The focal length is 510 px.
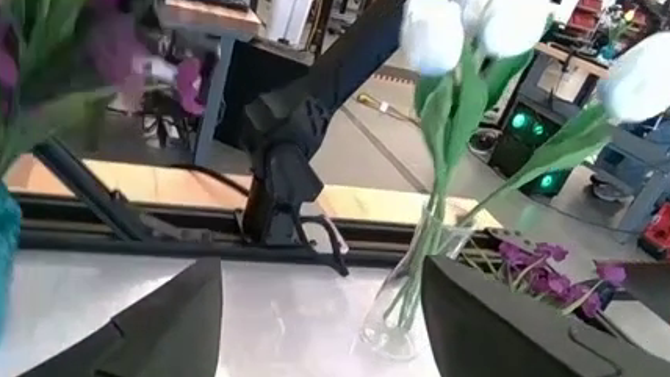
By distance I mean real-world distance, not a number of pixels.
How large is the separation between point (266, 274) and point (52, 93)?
31.2cm

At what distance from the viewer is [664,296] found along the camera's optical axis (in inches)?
106.72

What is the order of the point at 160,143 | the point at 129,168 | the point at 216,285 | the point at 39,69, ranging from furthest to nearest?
the point at 160,143, the point at 129,168, the point at 39,69, the point at 216,285

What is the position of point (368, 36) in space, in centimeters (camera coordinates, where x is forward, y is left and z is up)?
(47.6, -2.9, 14.0)

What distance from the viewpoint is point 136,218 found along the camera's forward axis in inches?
18.53

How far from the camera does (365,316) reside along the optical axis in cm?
51.3

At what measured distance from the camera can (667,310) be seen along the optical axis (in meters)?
2.587

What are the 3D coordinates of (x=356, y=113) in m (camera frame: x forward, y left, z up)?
(3.826, -0.141, 0.558)

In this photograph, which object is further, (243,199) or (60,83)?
(243,199)

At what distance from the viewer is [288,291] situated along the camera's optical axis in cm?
50.8

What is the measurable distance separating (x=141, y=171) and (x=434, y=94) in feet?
1.379

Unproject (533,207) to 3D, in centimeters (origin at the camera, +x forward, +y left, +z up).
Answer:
(323.8, -118.0, -11.5)

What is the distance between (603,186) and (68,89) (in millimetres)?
3727

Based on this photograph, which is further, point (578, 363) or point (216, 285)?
point (216, 285)

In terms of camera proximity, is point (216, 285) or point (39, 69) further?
point (39, 69)

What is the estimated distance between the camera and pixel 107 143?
2.132 m

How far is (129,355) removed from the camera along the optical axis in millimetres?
60

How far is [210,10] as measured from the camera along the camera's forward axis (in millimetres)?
1619

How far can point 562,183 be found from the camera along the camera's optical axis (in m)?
3.468

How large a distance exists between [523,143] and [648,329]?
1.438 meters

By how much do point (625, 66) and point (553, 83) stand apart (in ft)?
12.244

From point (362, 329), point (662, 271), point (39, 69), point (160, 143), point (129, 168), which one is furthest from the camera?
point (662, 271)

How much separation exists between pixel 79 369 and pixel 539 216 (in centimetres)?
329.6
